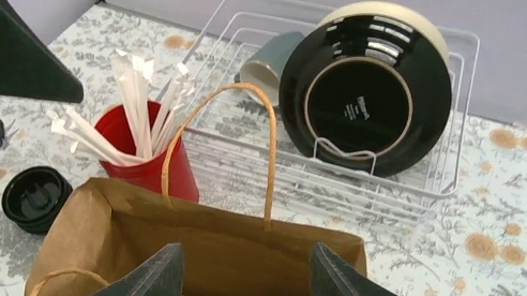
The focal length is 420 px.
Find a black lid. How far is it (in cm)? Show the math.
Pixel: (35, 195)
Endpoints: (17, 224), (51, 168)
Size in pixels = sqrt((51 - 17)**2 + (224 - 168)**2) = 66 px
True size ~ 8.9 cm
Distance = focal length * true size / size in pixels = 420 * 8.9 / 66 = 56.6 cm
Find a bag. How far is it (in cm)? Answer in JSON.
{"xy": [246, 264], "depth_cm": 37.4}
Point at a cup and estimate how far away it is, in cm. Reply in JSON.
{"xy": [145, 174], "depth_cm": 48.8}
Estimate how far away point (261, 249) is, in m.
0.34
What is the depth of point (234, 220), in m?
0.31
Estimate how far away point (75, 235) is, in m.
0.32
